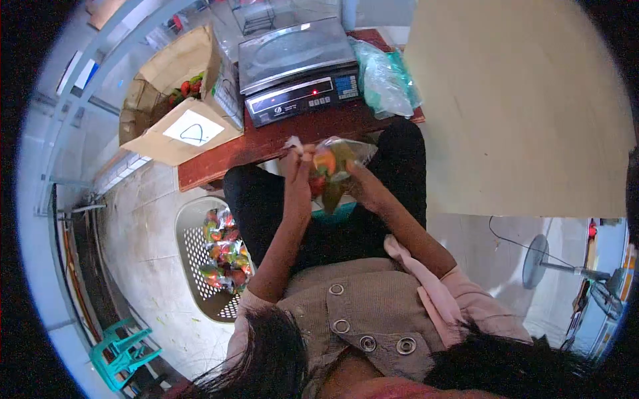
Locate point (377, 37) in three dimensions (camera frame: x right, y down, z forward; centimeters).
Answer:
(18.1, -58.4, 57.3)

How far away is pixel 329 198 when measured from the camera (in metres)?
0.401

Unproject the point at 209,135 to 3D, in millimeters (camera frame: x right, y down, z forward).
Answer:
(-333, -168, 485)

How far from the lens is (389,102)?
1.768 ft

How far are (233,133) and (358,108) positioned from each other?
385mm

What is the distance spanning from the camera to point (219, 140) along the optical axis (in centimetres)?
57.7

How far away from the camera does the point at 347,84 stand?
1.730 feet

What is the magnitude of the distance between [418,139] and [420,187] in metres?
0.129

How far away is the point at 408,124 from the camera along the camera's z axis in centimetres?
50.5

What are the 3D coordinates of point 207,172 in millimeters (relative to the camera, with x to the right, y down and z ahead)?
(-403, -78, 594)

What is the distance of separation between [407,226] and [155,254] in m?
1.573

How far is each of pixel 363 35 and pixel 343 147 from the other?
0.533 meters

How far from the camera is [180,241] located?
611 mm

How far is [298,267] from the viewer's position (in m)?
0.330

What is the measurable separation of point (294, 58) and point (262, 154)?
30.3 centimetres

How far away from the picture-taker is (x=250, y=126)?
0.579 meters

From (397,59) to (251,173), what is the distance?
1.984ft

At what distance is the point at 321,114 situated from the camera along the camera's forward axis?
558mm
